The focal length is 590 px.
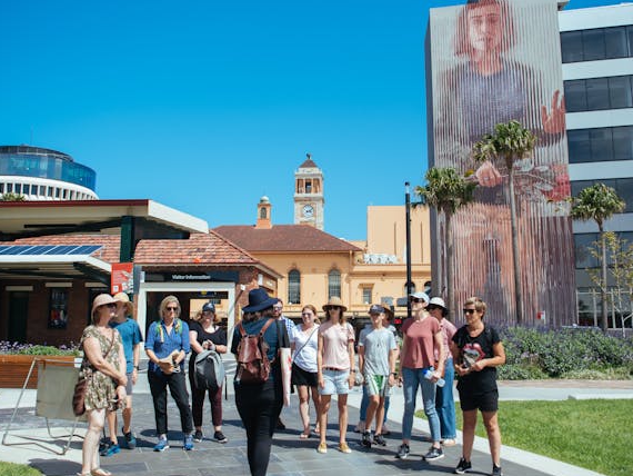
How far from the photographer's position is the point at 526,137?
31.5m

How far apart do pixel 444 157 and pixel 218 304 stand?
2122 cm

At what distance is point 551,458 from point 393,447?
1999mm

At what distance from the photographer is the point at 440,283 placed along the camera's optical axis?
38.9 m

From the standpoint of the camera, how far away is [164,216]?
16032 mm

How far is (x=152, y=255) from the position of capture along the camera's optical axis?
28.8 meters

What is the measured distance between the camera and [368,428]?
7.79 metres

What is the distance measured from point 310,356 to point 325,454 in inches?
65.0

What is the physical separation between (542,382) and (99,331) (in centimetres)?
1245

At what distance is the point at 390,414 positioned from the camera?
1050 centimetres

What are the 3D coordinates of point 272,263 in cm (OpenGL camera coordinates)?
(-423, -245, -5792)

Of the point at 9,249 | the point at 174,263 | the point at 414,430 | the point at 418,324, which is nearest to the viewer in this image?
the point at 418,324

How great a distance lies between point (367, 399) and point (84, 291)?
21.1 m

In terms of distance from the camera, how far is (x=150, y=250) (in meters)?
29.0

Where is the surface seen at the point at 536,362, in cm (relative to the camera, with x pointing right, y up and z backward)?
(638, -359, -1670)

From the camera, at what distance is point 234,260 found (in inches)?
1089

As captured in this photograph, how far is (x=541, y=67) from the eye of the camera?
38876 mm

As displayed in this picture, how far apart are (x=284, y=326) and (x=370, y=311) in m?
2.08

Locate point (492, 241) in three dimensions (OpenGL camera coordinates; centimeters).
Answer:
(1147, -26, -3775)

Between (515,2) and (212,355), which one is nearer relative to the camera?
(212,355)

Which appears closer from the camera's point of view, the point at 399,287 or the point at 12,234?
the point at 12,234

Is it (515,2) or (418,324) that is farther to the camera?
(515,2)

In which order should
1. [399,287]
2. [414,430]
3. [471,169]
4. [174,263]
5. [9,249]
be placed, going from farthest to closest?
[399,287]
[471,169]
[174,263]
[9,249]
[414,430]
